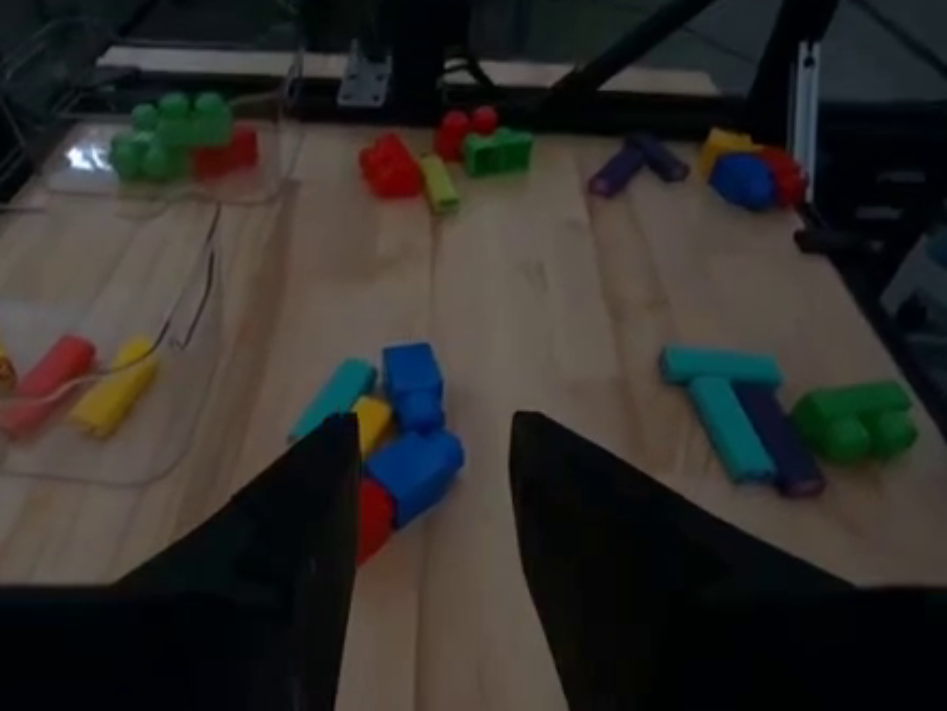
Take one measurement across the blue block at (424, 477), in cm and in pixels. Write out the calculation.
Real size ≈ 4.1 cm
Edge pixels: (400, 437), (438, 500)
Apparent size = sqrt((438 - 400)^2 + (500 - 437)^2) = 74 px
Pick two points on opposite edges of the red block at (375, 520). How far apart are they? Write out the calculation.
Real size ≈ 3.5 cm
Edge pixels: (374, 551), (377, 484)
Apparent size = sqrt((377 - 374)^2 + (551 - 484)^2) = 67 px
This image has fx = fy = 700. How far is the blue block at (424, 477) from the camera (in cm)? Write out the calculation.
Distance from the camera = focal length * real size / apparent size = 700 * 4.1 / 74 = 38.8 cm
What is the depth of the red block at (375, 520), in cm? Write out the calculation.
Distance from the camera = focal length * real size / apparent size = 700 * 3.5 / 67 = 36.6 cm
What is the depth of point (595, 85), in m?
0.710
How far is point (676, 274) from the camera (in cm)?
56.9
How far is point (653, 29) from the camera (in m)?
0.670
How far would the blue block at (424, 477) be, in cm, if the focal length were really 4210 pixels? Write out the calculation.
Distance from the camera = focal length * real size / apparent size = 4210 * 4.1 / 74 = 233.3 cm
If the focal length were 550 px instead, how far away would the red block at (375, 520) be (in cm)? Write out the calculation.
Distance from the camera = focal length * real size / apparent size = 550 * 3.5 / 67 = 28.7 cm
